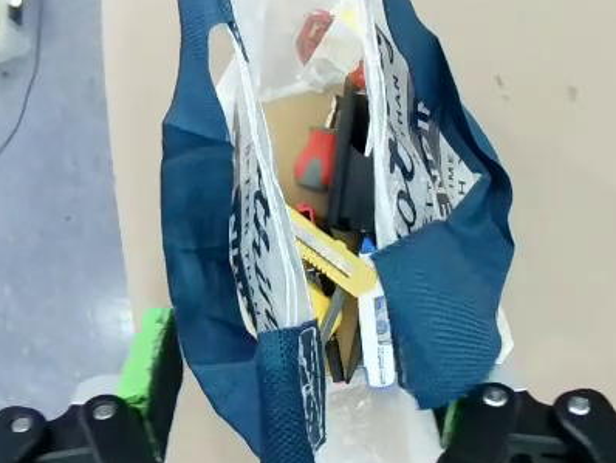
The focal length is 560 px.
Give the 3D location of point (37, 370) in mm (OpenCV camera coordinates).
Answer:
(-765, 405, 1441)

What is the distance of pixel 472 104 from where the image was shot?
0.402 meters

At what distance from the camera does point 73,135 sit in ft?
4.759

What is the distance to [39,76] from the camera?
1483mm

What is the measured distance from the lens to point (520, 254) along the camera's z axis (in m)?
0.393

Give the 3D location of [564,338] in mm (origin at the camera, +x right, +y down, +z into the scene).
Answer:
(190, 82, 385)

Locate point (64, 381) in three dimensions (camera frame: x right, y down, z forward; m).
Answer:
(-0.673, 0.424, 1.423)

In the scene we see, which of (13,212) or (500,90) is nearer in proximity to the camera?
(500,90)

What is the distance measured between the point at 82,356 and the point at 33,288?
0.799 ft

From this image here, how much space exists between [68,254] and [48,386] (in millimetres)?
384

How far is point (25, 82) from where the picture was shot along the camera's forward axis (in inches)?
58.62

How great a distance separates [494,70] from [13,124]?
150.2cm

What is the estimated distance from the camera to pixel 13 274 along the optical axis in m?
1.466

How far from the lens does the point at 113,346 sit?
4.593ft

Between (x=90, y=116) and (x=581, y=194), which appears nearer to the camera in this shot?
(x=581, y=194)

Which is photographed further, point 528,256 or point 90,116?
point 90,116

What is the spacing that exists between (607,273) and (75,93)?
145.3 cm

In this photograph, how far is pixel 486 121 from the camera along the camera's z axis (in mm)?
400

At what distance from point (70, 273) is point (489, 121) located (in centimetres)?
130.9

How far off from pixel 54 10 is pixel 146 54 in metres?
1.321

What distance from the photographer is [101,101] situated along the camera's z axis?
1.440 metres
